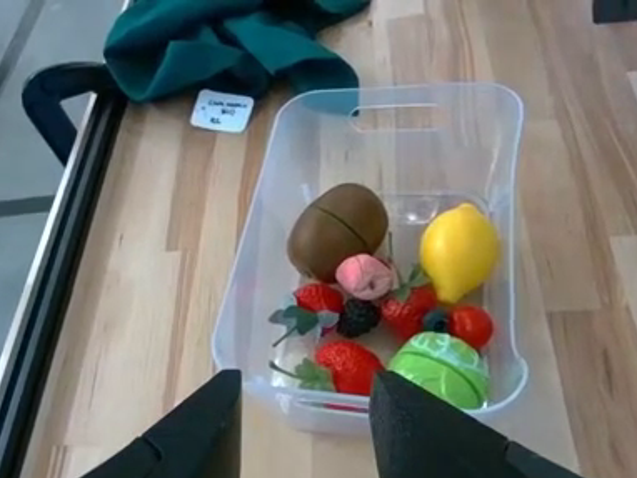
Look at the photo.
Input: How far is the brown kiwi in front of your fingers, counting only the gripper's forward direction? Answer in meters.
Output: about 0.214 metres
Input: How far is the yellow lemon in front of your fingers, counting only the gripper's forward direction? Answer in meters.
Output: about 0.187 metres
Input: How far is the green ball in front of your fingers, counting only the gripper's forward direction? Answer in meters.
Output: about 0.125 metres
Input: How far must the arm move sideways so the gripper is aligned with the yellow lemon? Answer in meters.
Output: right: 0.094 metres
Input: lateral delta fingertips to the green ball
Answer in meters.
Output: right: 0.068 metres
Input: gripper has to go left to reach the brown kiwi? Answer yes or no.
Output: no
